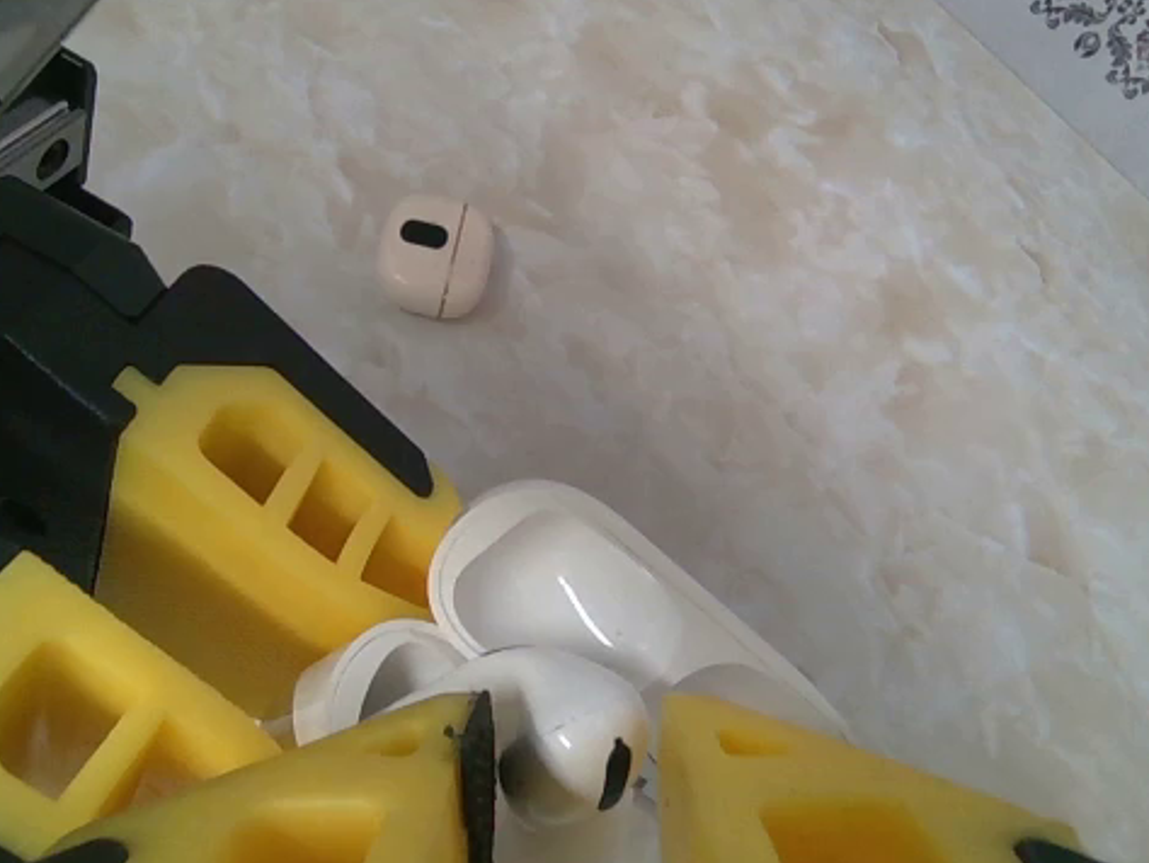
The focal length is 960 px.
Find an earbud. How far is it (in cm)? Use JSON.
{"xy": [573, 723], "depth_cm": 8.9}
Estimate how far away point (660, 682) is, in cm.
10.5
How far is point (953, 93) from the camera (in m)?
0.557
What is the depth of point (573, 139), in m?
0.460
